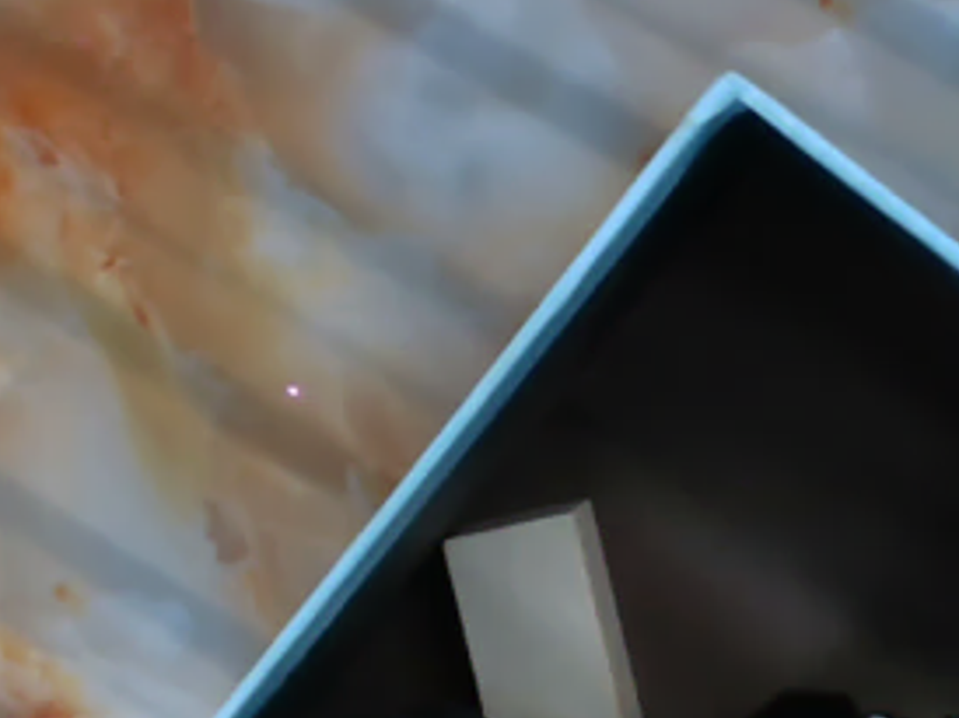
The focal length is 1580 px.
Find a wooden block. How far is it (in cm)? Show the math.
Position in the image: (533, 590)
Opposite edges: (474, 662), (617, 627)
Size in the image = √((617 − 474)² + (662 − 627)²) = 147 px
Physical size ≈ 2.5 cm
Distance from the camera = focal length × physical size ÷ size in the image = 1580 × 2.5 ÷ 147 = 26.9 cm
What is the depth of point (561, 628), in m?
0.265
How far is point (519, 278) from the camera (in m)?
0.282
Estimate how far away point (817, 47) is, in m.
0.270
